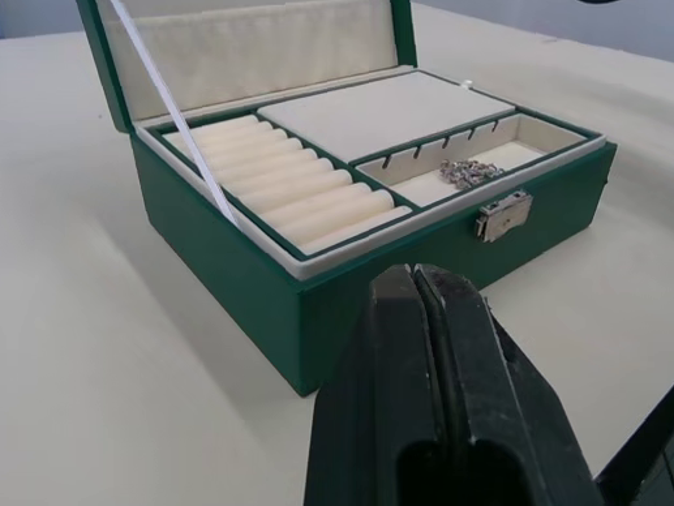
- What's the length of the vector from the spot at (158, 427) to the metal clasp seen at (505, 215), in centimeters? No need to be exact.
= 17
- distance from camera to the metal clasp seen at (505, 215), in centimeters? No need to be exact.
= 23
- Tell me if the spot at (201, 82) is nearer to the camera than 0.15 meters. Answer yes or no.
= No.
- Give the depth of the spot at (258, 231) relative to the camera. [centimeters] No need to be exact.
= 20
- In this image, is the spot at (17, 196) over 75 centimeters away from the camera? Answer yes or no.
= No.
